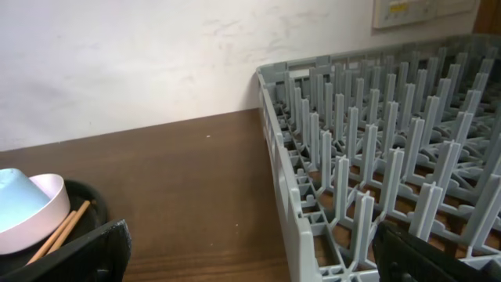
Input: How far apart sideways are the gripper tips and the black tray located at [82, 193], and in what direction?
[A] right: 27 cm
[B] left: 27 cm
Output: [B] left: 27 cm
Input: sideways and vertical correction to aim the gripper at the bowl located at [25, 234]?
[A] right: 28 cm, down: 17 cm
[B] right: 28 cm, up: 17 cm
[C] left: 28 cm, down: 17 cm
[D] left: 28 cm, up: 17 cm
Output: [C] left: 28 cm, down: 17 cm
Input: Estimate depth: the black tray.
[A] 40 cm
[B] 73 cm
[C] 236 cm
[D] 131 cm
Output: [A] 40 cm
Input: Along the approach direction, how far is the bowl located at [25, 234] past the fingertips?
[A] 17 cm
[B] 11 cm
Output: [A] 17 cm
